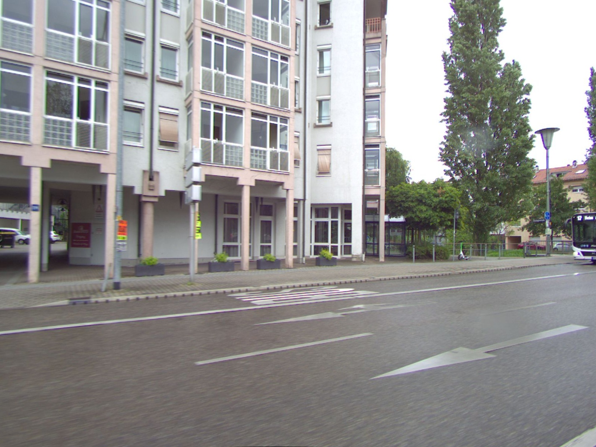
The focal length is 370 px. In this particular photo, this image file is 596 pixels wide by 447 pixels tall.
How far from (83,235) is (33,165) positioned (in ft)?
19.2

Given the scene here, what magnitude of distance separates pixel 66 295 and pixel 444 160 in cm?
3288

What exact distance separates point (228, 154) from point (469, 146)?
2785 cm

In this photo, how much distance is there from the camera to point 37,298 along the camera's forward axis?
9054 mm

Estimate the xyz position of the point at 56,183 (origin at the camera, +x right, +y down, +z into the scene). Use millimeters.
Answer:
(-9904, -1563, 14490)

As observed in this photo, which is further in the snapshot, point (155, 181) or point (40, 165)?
point (155, 181)

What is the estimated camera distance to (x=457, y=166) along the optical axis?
111 feet

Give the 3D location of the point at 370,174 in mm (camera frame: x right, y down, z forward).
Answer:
(4127, -2682, 21256)

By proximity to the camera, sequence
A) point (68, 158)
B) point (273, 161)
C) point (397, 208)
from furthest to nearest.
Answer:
point (397, 208), point (273, 161), point (68, 158)

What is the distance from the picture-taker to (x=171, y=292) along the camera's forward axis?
10176mm

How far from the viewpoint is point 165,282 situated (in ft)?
37.5

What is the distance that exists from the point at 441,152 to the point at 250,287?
28.2 metres

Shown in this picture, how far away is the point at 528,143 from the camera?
31.2m

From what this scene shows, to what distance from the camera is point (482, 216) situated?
108ft

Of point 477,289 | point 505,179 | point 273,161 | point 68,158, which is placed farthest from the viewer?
point 505,179

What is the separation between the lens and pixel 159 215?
16778 mm

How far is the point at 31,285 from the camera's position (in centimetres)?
1027

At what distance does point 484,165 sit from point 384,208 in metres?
15.1

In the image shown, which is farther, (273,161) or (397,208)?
(397,208)

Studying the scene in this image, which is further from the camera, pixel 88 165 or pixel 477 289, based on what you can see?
pixel 88 165

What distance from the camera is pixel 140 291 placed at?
32.9 feet

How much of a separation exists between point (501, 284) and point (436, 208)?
9933mm

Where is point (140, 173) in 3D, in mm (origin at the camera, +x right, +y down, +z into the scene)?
(-6210, -1895, 14148)
